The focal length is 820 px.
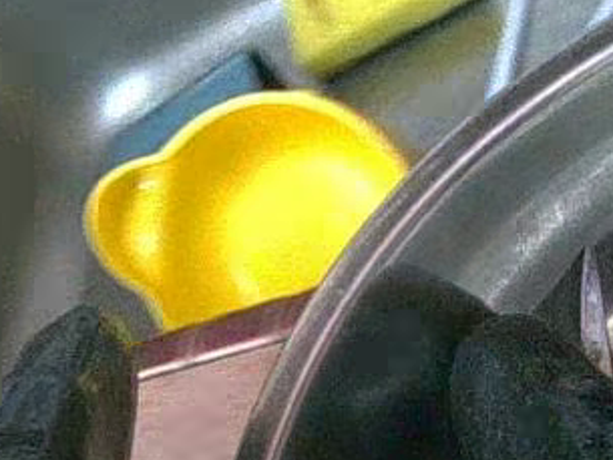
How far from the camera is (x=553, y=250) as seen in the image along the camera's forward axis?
12.1 centimetres

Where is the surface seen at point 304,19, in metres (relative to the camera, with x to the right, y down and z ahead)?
(-0.002, -0.106, 0.423)

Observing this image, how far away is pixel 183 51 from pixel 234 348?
35.4 cm

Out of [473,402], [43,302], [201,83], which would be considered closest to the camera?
[473,402]

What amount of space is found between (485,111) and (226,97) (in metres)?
0.25

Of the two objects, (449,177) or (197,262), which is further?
(197,262)

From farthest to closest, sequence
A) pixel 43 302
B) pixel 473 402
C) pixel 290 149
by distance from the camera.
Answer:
pixel 43 302 → pixel 290 149 → pixel 473 402

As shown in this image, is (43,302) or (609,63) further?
(43,302)

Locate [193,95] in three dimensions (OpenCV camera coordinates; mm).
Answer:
(-51, -59, 361)

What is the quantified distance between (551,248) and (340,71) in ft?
1.03

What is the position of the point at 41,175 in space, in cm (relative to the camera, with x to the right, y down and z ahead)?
(-15.7, -3.2, 46.9)

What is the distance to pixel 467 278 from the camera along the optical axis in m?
0.12

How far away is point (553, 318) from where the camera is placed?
0.399 feet

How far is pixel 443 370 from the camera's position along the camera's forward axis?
0.12 meters

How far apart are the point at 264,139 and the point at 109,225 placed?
66 mm

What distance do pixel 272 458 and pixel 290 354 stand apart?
14mm

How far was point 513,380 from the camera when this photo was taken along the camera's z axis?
0.288 feet

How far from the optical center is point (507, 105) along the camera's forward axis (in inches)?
4.36

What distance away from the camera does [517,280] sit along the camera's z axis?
0.395 ft

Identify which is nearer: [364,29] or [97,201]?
[97,201]

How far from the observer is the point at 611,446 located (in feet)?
0.24

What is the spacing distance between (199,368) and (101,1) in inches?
14.08

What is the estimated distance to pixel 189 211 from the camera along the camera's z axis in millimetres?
309
